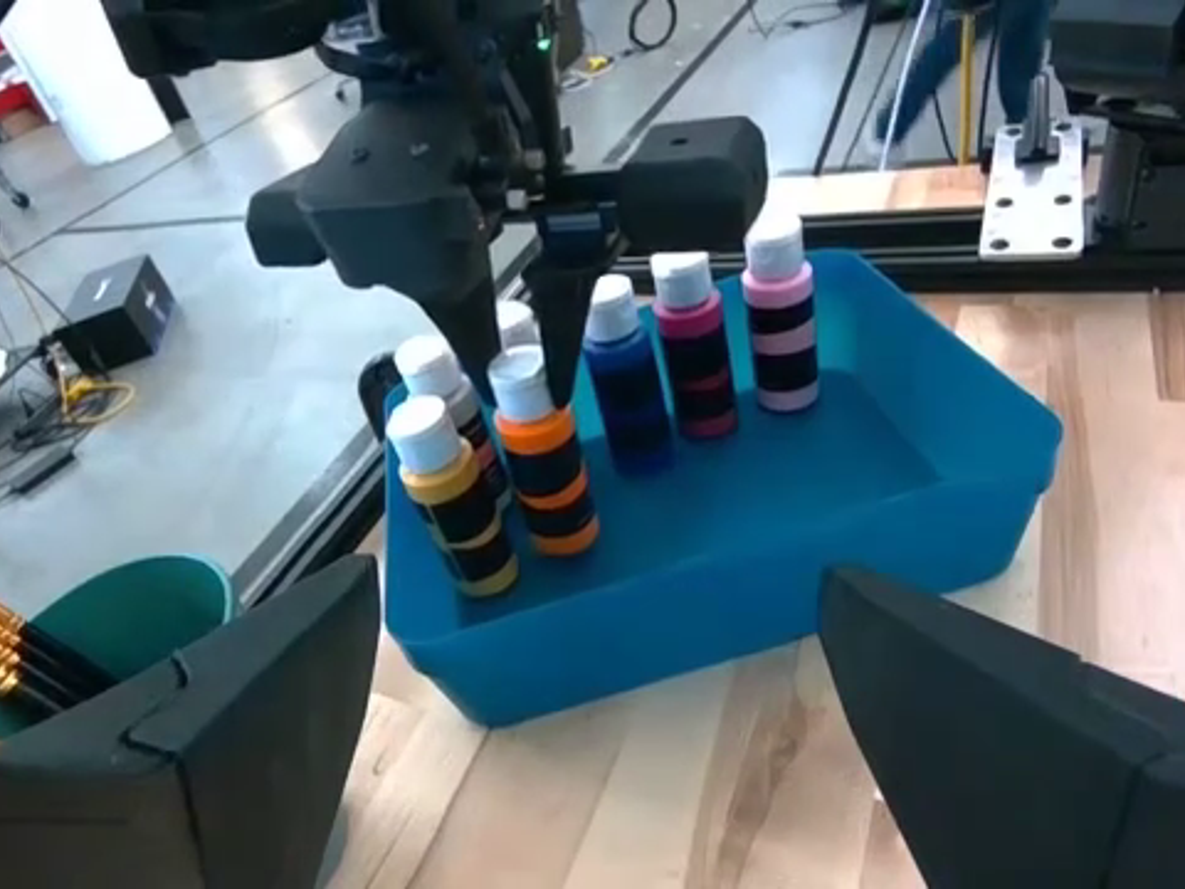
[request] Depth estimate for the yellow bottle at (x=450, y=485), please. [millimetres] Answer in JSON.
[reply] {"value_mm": 338}
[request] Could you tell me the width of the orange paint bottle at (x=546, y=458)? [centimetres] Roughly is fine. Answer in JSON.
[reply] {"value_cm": 3}
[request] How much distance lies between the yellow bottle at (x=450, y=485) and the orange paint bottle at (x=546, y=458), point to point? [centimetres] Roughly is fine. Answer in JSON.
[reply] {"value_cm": 4}
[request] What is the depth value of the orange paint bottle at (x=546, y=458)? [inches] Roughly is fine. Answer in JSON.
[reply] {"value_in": 13}
